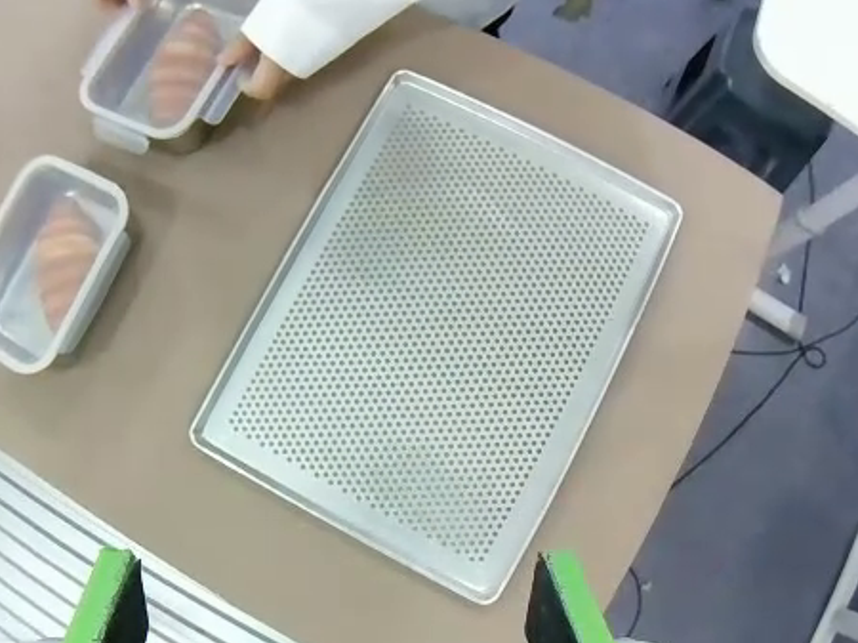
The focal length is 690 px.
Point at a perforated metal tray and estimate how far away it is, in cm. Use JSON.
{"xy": [408, 388], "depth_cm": 60.3}
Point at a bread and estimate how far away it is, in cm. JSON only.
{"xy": [183, 60], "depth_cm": 63.6}
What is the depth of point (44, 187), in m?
0.625
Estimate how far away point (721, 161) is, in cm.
60.2
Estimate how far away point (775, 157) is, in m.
1.149
